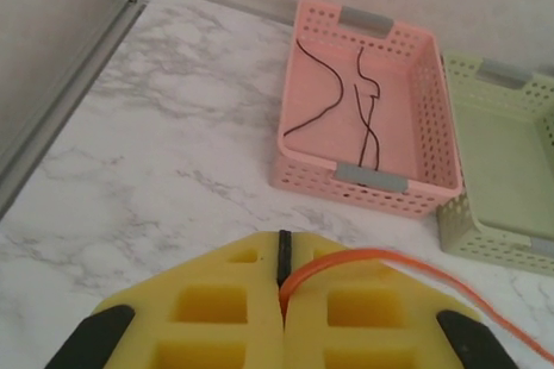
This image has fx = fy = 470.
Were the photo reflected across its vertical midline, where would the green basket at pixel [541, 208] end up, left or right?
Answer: left
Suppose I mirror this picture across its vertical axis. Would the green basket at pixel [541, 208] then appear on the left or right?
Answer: left
